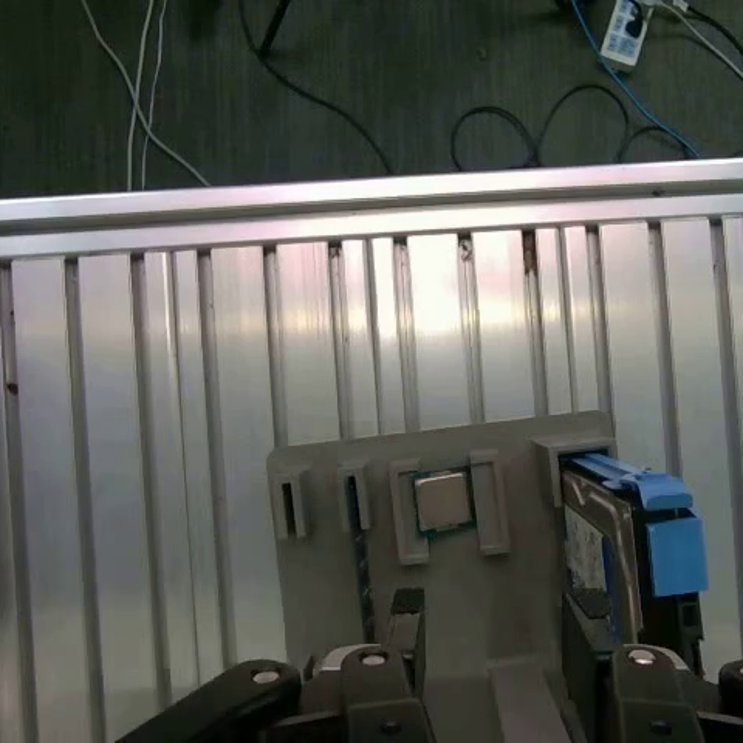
Input: How far into the scene is the small silver chip, counting from the camera? Measure in m.
Output: 0.357
Input: For my lab report, what is the width of the small silver chip? Measure in m.
Output: 0.030
